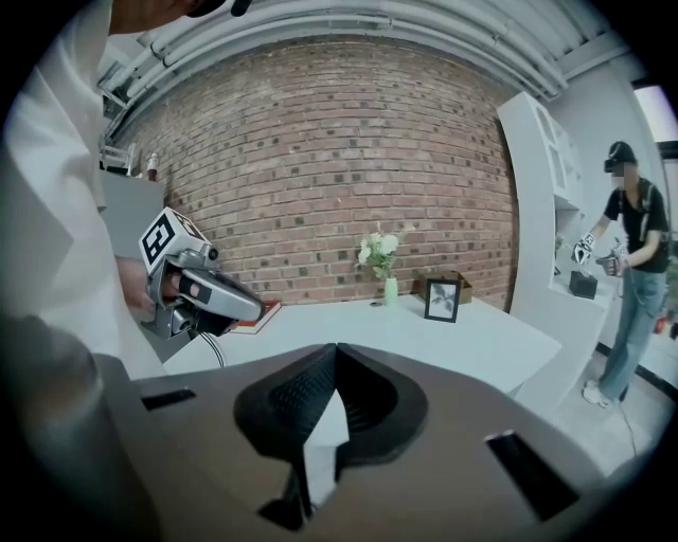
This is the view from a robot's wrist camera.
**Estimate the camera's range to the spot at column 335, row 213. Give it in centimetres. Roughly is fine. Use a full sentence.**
The spot at column 335, row 213 is at a depth of 70 centimeters.

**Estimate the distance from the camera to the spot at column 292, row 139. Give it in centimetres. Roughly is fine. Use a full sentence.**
The range from the camera to the spot at column 292, row 139 is 63 centimeters.

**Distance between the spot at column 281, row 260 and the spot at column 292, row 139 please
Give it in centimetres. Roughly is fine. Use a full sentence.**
The segment joining the spot at column 281, row 260 and the spot at column 292, row 139 has a length of 60 centimeters.

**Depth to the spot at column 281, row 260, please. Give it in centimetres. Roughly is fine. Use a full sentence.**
Along the camera's viewing axis, the spot at column 281, row 260 is 74 centimeters out.

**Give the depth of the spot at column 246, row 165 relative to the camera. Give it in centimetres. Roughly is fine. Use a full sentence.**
The spot at column 246, row 165 lies at roughly 65 centimeters from the camera.

